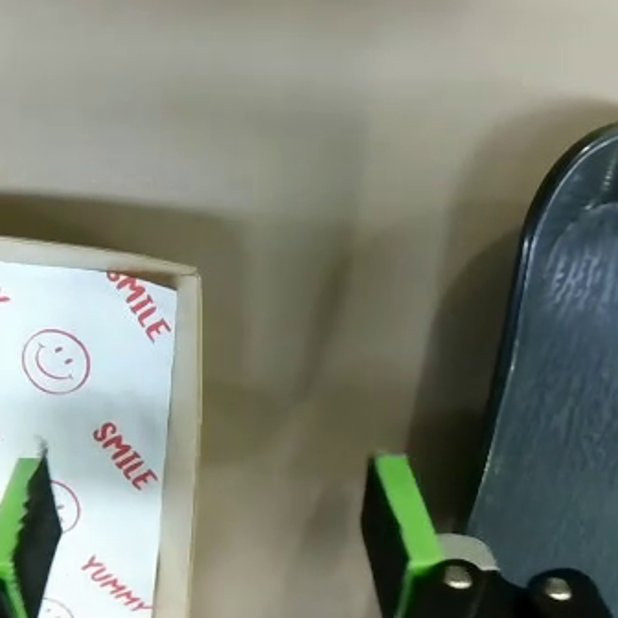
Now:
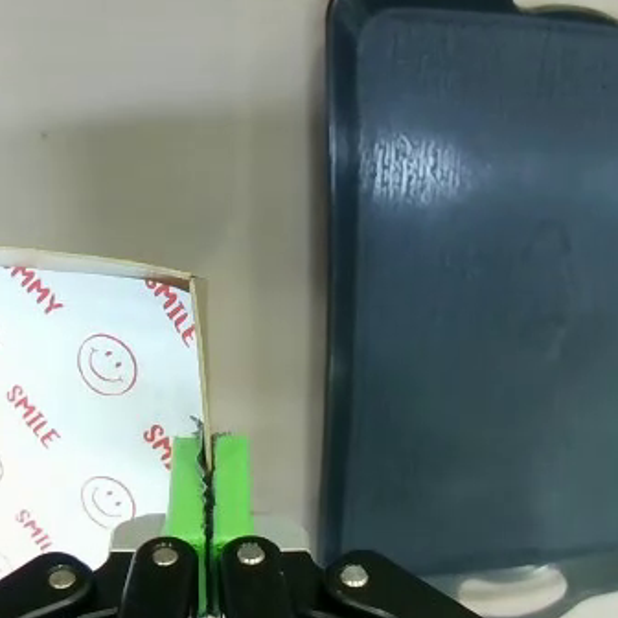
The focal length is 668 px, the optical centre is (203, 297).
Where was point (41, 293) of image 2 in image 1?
moved
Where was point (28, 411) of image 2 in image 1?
moved
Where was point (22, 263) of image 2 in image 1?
moved
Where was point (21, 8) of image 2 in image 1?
out of view
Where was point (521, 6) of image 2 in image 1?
out of view
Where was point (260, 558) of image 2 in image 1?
on the gripper
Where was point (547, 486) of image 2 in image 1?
out of view
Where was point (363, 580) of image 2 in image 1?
on the gripper
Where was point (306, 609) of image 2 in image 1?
on the gripper
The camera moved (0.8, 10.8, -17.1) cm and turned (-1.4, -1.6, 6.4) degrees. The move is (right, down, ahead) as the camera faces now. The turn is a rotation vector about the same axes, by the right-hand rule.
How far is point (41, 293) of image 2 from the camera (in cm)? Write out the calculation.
Same point in image 1: it moved, so can't triangulate
Estimated depth ≈ 15.7 cm
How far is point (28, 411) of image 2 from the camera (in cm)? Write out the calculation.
Same point in image 1: it moved, so can't triangulate
Estimated depth ≈ 16.4 cm
